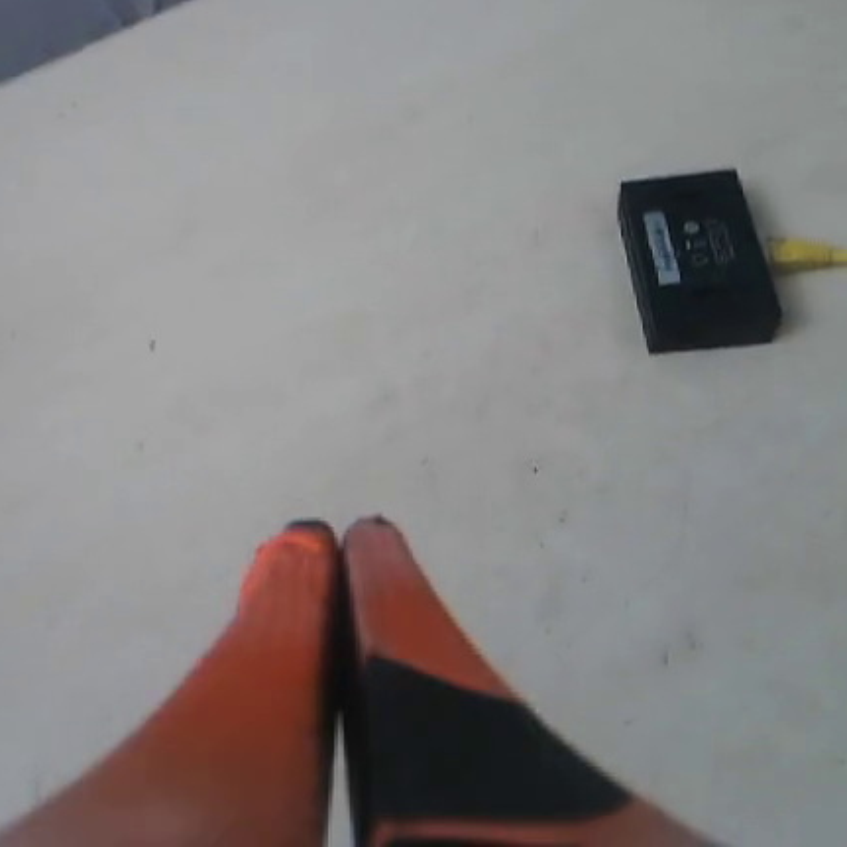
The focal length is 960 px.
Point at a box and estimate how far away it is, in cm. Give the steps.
Position in the image: (698, 258)
Endpoints: (632, 276), (760, 247)
Size in the image = sqrt((760 - 632)**2 + (276 - 247)**2) = 131 px
Physical size ~ 5.7 cm
Distance from the camera = focal length * physical size / size in the image = 960 * 5.7 / 131 = 41.8 cm
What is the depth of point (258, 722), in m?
0.074
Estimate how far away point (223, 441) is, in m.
0.447
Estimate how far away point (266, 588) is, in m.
0.097
